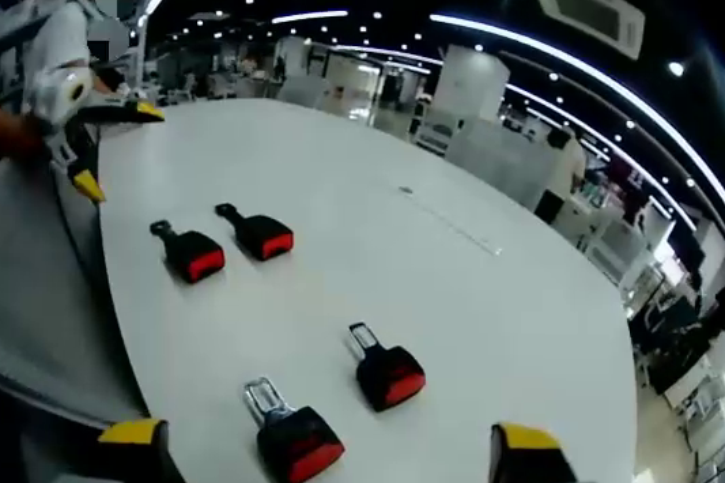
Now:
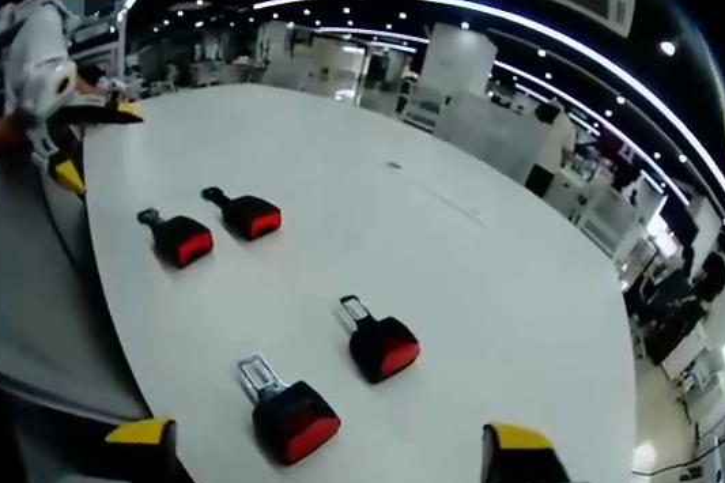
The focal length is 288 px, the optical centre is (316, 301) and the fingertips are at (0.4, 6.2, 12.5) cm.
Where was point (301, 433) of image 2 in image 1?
[304, 457]
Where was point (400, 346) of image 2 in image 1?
[406, 376]
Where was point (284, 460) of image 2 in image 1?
[287, 482]
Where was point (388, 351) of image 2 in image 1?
[394, 381]
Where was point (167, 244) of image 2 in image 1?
[179, 258]
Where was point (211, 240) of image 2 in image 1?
[223, 257]
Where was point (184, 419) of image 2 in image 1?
[185, 433]
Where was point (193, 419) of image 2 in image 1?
[198, 437]
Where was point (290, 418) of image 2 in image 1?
[295, 442]
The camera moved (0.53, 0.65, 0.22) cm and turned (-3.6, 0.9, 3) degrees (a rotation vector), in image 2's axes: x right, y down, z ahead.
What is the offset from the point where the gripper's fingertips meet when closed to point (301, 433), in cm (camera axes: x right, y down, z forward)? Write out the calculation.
In image 1: (304, 457)
Lens distortion: too large to triangulate
Depth by eye ≈ 17.4 cm
Right of the camera ≈ -1.0 cm
Down from the camera ≈ 8.7 cm
From the fingertips = (right, down, depth) - fingertips = (-1.0, 8.7, 17.4) - (0.4, 6.2, 12.5) = (-1.4, 2.5, 4.9) cm
If I closed now, would that point be between the fingertips? no
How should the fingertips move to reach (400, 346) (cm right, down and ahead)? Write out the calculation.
In image 1: (406, 376)
Lens distortion: small
Corrected for the turn = (406, 376) rotated by (3.6, -0.9, -3) degrees = (403, 352)
Shift in y = 352 - 346 = 6 px, too small to triangulate
Depth by eye ≈ 23.0 cm
Right of the camera ≈ 7.0 cm
Down from the camera ≈ 3.7 cm
From the fingertips = (right, down, depth) - fingertips = (7.0, 3.7, 23.0) - (0.4, 6.2, 12.5) = (6.6, -2.5, 10.5) cm
If I closed now, would that point be between the fingertips? no
